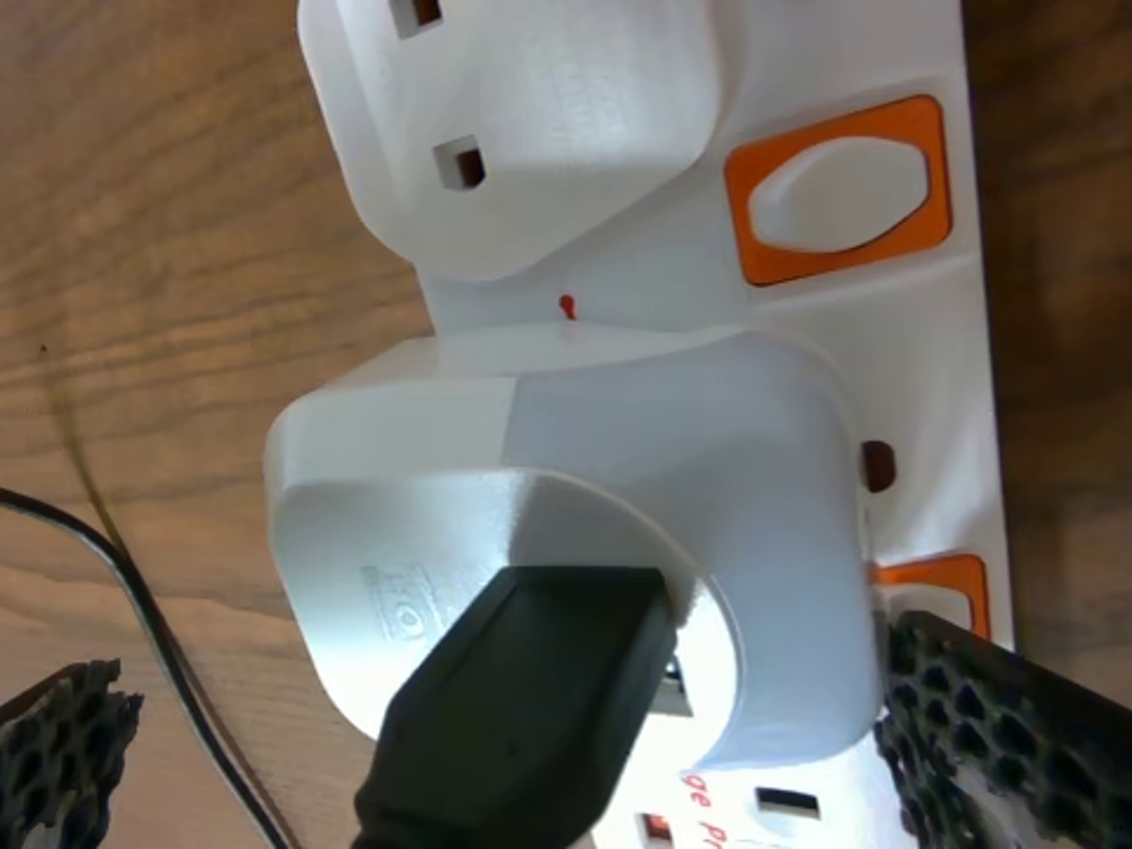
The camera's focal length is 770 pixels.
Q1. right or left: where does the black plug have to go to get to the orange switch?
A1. right

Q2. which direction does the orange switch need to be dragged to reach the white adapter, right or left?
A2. left

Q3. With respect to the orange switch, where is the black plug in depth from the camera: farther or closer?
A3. closer

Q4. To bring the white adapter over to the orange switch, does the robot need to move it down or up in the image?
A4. up

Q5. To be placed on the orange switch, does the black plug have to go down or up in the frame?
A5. up

